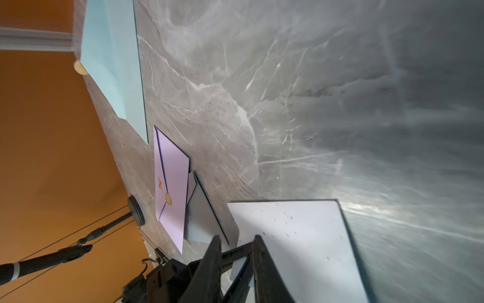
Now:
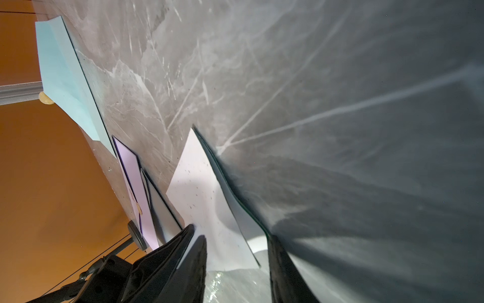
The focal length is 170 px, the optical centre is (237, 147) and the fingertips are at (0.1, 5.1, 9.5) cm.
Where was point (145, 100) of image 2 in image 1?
[239, 129]
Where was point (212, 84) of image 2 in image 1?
[353, 166]
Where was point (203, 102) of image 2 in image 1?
[330, 170]
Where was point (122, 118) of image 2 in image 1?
[186, 122]
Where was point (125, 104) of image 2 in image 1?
[201, 116]
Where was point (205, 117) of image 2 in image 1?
[326, 180]
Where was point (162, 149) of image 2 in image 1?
[240, 172]
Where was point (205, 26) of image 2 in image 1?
[372, 130]
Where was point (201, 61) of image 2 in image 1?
[348, 145]
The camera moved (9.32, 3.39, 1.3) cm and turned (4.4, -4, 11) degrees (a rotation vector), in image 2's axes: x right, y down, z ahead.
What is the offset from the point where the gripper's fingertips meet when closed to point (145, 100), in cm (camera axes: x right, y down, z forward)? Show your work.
In image 1: (239, 129)
Lens distortion: small
Without the rotation = (239, 129) rotated by (-4.4, 4, -11) degrees = (249, 141)
Parallax in x = 249 - 145 = 104 px
Pixels from centre = 249 - 237 = 12 px
Depth = (focal length * move right - pixels from centre * move ahead) / parallax = (170 * 9.32 - 12 * 1.3) / 104 = (1584.4 - 15.6) / 104 = 1568.8 / 104 = 15.1 cm
Right of the camera ≈ -8.2 cm
Down from the camera ≈ -3.9 cm
From the fingertips = (right, down, depth) - fingertips = (-8.2, -3.9, 15.1) - (0.1, 5.1, 9.5) = (-8.3, -9.0, 5.6) cm
Would closing now pinch that exact spot? no
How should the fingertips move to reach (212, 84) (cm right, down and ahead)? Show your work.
In image 1: (353, 166)
Lens distortion: small
Without the rotation = (353, 166) rotated by (-4.4, 4, -11) degrees = (375, 155)
Parallax in x = 375 - 212 = 163 px
Pixels from centre = 375 - 237 = 138 px
Depth = (focal length * move right - pixels from centre * move ahead) / parallax = (170 * 9.32 - 138 * 1.3) / 163 = (1584.4 - 179.4) / 163 = 1405 / 163 = 8.6 cm
Right of the camera ≈ -1.2 cm
Down from the camera ≈ -3.0 cm
From the fingertips = (right, down, depth) - fingertips = (-1.2, -3.0, 8.6) - (0.1, 5.1, 9.5) = (-1.3, -8.1, -0.9) cm
Would closing now pinch that exact spot? no
